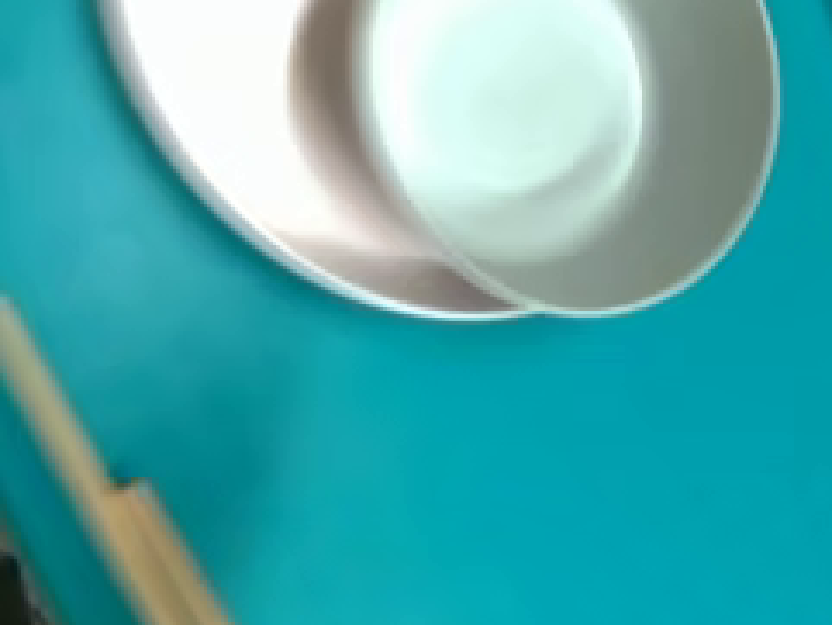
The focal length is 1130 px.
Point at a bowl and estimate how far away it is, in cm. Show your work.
Pixel: (560, 29)
Endpoints: (353, 77), (778, 77)
Span in the image = 778 - 353 = 425 px
Physical span ≈ 11.5 cm
Distance from the camera = focal length * physical span / span in the image = 1130 * 11.5 / 425 = 30.6 cm
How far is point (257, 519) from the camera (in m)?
0.287
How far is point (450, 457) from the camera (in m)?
0.314
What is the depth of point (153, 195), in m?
0.279
